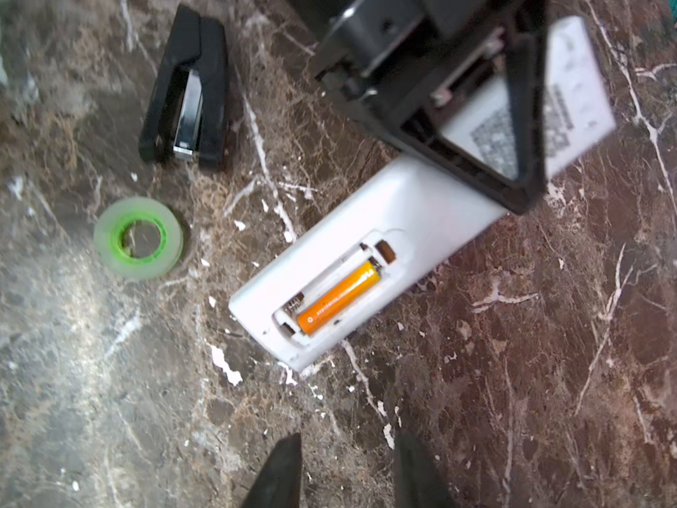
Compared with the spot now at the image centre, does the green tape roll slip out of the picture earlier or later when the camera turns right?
earlier
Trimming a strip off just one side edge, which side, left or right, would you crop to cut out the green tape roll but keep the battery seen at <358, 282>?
left
